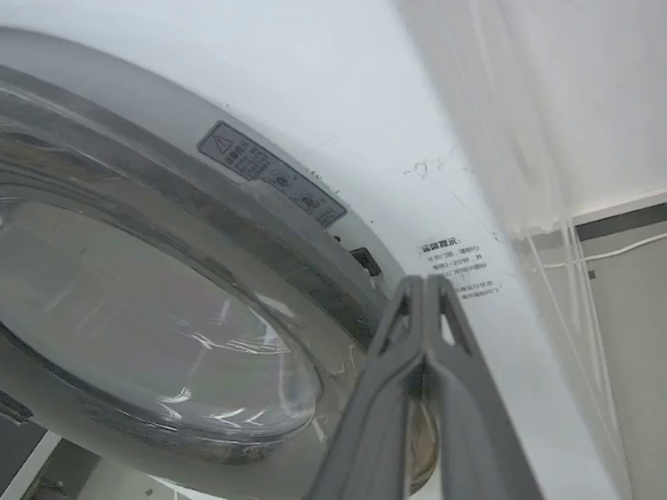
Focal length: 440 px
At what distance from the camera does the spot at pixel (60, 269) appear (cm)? 38.2 cm
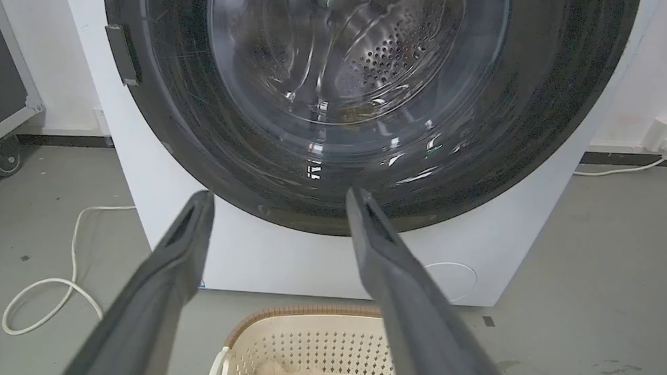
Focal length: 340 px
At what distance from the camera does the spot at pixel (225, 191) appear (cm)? 41.5 cm
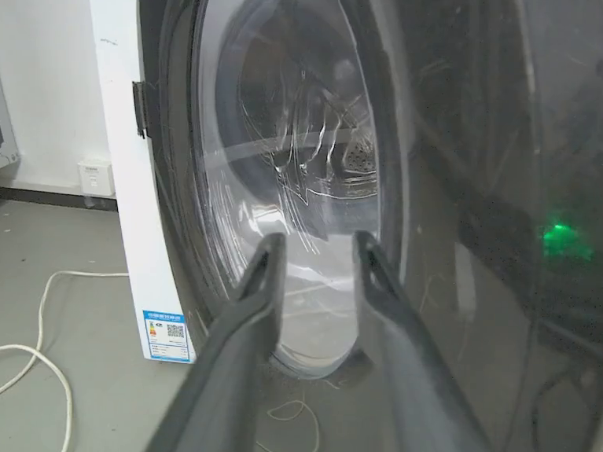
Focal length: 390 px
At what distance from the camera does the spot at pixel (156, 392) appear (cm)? 65.9 cm
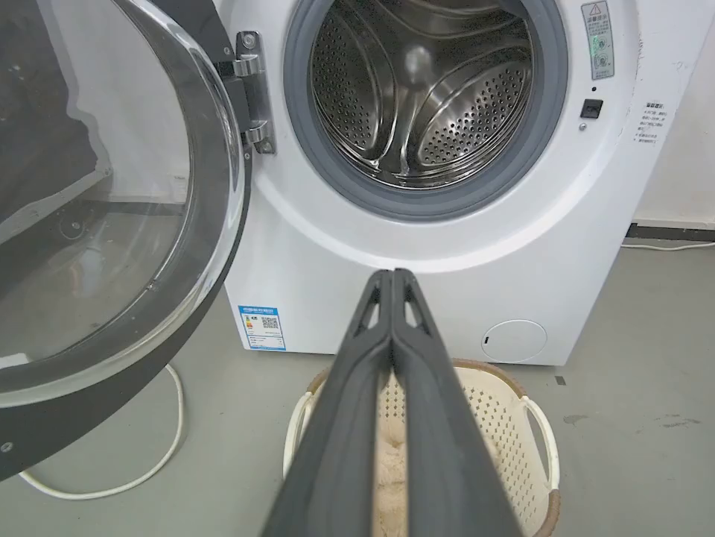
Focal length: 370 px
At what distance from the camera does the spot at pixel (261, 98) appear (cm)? 45.2 cm
